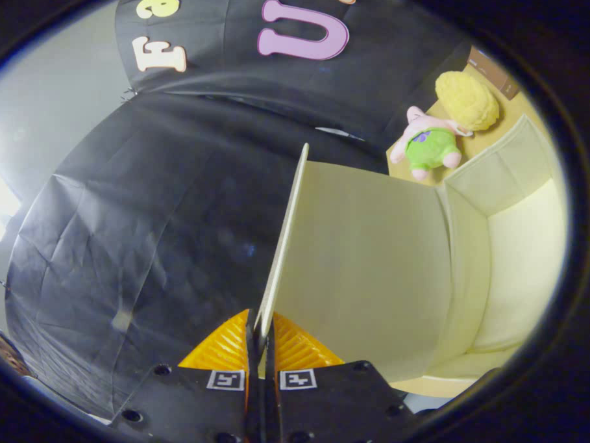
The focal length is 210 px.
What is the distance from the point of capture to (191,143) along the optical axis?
622mm

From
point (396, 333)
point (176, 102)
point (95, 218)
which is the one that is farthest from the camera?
point (176, 102)

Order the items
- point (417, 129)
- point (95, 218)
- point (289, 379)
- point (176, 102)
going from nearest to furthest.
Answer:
point (289, 379)
point (417, 129)
point (95, 218)
point (176, 102)

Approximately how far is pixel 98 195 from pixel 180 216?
1.115 ft

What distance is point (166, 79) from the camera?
0.64 m

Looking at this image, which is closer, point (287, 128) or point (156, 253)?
point (156, 253)

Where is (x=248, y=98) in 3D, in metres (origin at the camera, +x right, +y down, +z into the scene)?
(-0.174, -0.602, 0.747)

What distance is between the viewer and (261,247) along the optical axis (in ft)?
1.78

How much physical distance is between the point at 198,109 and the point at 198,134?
0.615 feet

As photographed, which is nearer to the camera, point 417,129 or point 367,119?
point 417,129

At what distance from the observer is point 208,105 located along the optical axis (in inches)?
27.76

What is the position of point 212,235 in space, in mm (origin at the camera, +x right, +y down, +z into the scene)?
(-214, 41, 524)

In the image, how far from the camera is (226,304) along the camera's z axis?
0.47 metres

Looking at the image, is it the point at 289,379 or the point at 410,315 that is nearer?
the point at 289,379

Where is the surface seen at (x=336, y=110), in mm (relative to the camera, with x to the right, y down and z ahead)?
(187, -519, 752)

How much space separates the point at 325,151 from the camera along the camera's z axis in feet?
2.49

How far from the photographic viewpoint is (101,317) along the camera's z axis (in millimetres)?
352

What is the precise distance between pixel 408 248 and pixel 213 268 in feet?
1.45

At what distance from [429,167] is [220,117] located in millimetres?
729

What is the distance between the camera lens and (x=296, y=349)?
8.9 centimetres

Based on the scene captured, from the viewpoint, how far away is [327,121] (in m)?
0.81

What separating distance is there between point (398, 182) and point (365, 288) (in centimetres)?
17.7

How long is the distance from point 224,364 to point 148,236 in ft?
1.80
